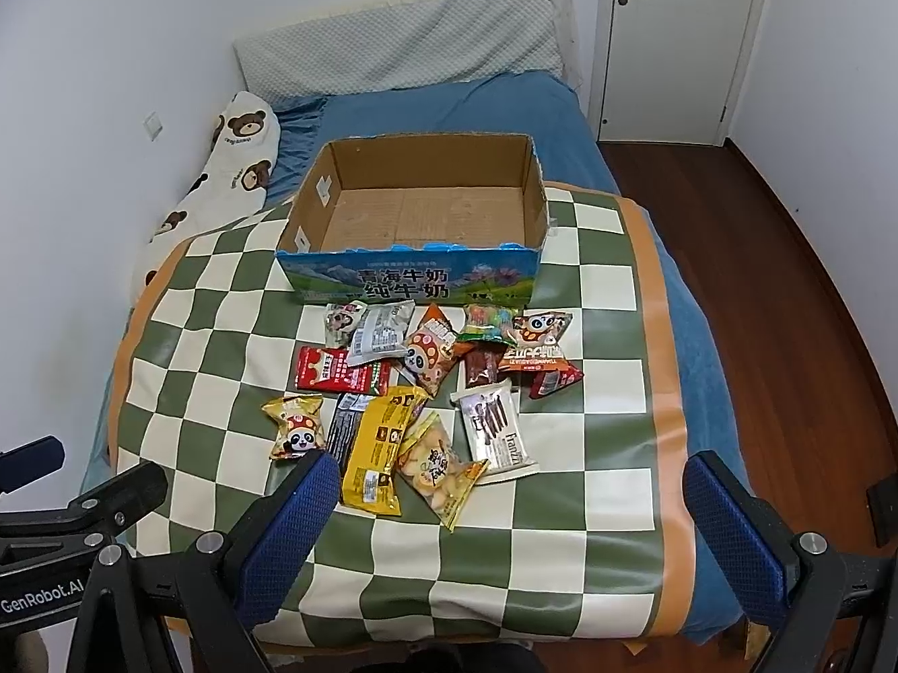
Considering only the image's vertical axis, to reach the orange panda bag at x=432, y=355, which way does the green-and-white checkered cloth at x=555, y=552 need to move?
Up.

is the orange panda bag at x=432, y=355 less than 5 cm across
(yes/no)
No.

